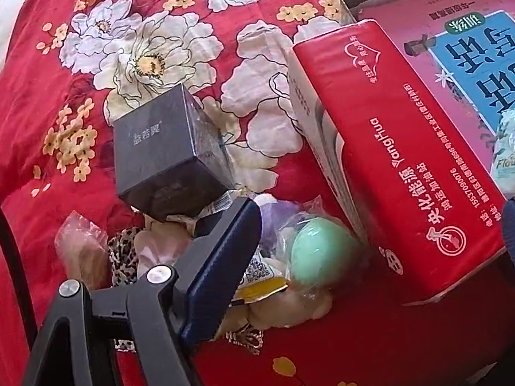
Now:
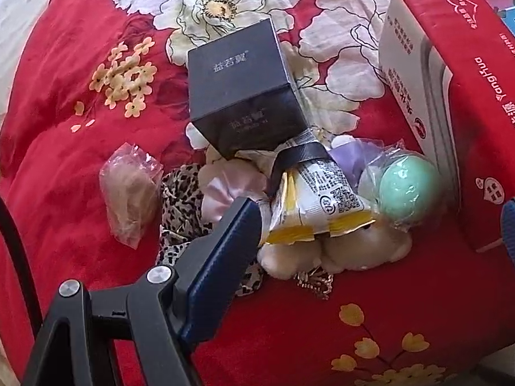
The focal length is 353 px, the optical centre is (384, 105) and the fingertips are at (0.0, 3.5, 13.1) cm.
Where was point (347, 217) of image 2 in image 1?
[258, 285]
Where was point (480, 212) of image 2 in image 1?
[391, 276]
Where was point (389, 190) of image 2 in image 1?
[296, 258]
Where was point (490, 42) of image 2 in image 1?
[390, 97]
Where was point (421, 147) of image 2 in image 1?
[339, 204]
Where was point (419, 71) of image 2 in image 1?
[318, 134]
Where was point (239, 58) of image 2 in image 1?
[154, 129]
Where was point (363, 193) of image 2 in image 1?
[277, 257]
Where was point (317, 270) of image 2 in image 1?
[246, 327]
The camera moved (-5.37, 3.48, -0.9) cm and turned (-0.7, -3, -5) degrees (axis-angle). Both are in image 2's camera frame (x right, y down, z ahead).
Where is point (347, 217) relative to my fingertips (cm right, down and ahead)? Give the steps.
Same point in image 1: (258, 285)
Lens distortion: too large to triangulate
Depth by eye ~ 19.7 cm
Right of the camera ~ -2.1 cm
Down from the camera ~ 6.5 cm
Offset = (right, down, depth) - fingertips = (-2.1, 6.5, 19.7) - (0.0, 3.5, 13.1) = (-2.1, 3.0, 6.6) cm
Would the fingertips close on that exact spot? no
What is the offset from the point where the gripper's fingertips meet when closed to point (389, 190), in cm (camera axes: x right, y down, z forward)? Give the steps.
Same point in image 1: (296, 258)
Lens distortion: too large to triangulate
Depth by eye ~ 20.8 cm
Right of the camera = (x - centre x) * depth / focal length = (389 - 384) * 20.8 / 353 = 0.3 cm
Down from the camera = (y - centre y) * depth / focal length = (190 - 105) * 20.8 / 353 = 5.0 cm
Offset = (right, down, depth) - fingertips = (0.3, 5.0, 20.8) - (0.0, 3.5, 13.1) = (0.3, 1.5, 7.7) cm
Would the fingertips close on that exact spot? no
